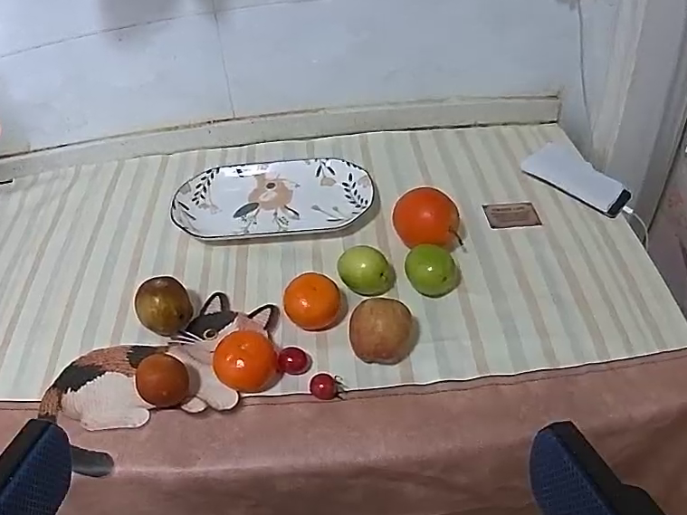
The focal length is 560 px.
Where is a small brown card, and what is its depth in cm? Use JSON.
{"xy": [500, 216], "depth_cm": 72.7}
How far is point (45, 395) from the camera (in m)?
0.588
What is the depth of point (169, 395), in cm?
55.2
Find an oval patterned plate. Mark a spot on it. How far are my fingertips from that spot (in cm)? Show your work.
Where the fingertips would meet: at (301, 420), depth ≈ 12.9 cm
Oval patterned plate: at (304, 195), depth ≈ 78.5 cm
Ahead = object depth - fingertip depth = 78.5 - 12.9 = 65.6 cm
Right of the fingertips ≈ 1.0 cm
Down from the fingertips ≈ -13.5 cm
Distance = √(ahead² + right² + down²) = √(65.6² + 1.0² + (-13.5)²) = 67.0 cm
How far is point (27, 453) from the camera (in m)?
0.094
